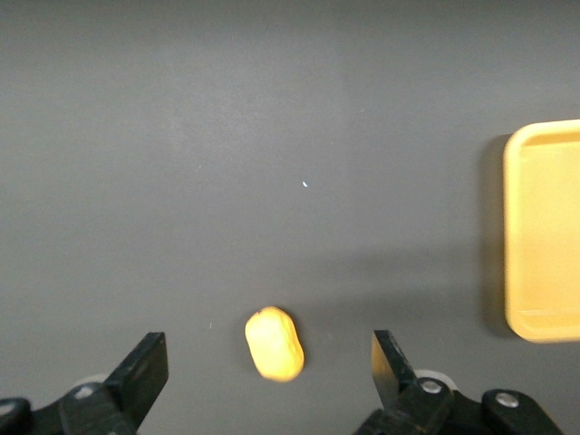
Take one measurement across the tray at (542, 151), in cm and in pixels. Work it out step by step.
Physical size ≈ 26.6 cm
Opposite edges: (541, 123), (541, 341)
Apparent size = 341 − 123 = 218 px
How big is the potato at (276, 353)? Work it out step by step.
Physical size ≈ 9.2 cm
Opposite edges: (262, 309), (286, 380)
Apparent size = √((286 − 262)² + (380 − 309)²) = 75 px
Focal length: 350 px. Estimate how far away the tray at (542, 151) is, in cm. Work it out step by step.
Distance from the camera = focal length × physical size ÷ apparent size = 350 × 26.6 ÷ 218 = 42.7 cm
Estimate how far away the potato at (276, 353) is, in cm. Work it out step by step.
Distance from the camera = focal length × physical size ÷ apparent size = 350 × 9.2 ÷ 75 = 42.9 cm
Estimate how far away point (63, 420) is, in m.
0.094
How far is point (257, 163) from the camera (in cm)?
44.3
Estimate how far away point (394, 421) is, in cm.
8.4
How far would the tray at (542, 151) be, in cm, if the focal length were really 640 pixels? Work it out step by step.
Distance from the camera = focal length × physical size ÷ apparent size = 640 × 26.6 ÷ 218 = 78.1 cm
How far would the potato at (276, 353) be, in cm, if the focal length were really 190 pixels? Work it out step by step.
Distance from the camera = focal length × physical size ÷ apparent size = 190 × 9.2 ÷ 75 = 23.3 cm
